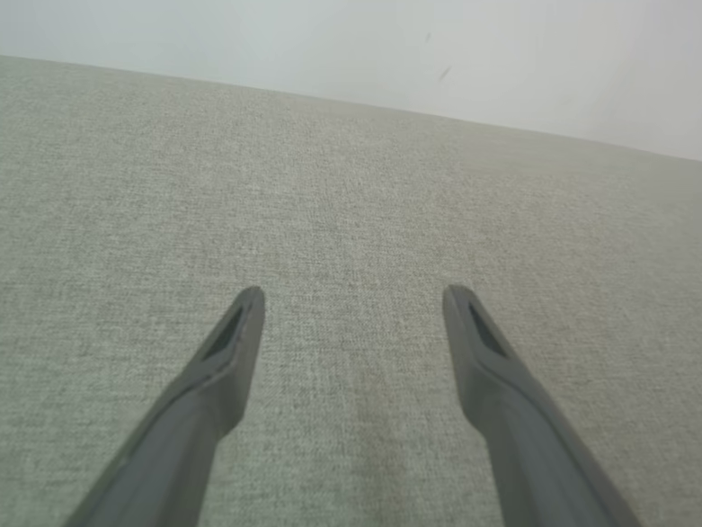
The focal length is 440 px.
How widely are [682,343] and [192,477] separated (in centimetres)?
21.9

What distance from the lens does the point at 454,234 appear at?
219 mm

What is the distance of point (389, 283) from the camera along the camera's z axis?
183mm

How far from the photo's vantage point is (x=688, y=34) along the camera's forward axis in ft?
1.819

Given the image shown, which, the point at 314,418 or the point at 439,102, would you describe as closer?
the point at 314,418

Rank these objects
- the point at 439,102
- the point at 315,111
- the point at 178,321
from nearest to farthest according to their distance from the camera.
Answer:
the point at 178,321, the point at 315,111, the point at 439,102

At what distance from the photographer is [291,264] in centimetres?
18.1

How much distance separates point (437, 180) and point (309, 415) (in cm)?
17.3

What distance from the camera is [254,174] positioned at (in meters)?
0.228

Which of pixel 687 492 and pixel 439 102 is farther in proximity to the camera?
pixel 439 102

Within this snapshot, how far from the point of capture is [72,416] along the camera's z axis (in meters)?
0.120

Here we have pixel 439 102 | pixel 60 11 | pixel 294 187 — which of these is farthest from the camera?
pixel 439 102

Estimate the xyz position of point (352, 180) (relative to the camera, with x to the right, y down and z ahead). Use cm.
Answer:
(0.1, -4.6, 24.2)

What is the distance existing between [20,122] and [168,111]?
7.9cm

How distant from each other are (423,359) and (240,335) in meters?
0.086

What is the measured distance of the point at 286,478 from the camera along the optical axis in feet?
0.393

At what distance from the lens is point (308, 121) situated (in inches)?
11.82

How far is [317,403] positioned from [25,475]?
82 mm

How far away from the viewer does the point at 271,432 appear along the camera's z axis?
12.8cm

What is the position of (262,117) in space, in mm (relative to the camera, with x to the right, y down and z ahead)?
(-58, -97, 292)

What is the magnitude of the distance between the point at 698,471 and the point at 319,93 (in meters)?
0.511

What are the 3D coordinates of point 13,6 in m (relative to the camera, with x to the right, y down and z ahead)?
(-0.348, -0.266, 0.440)
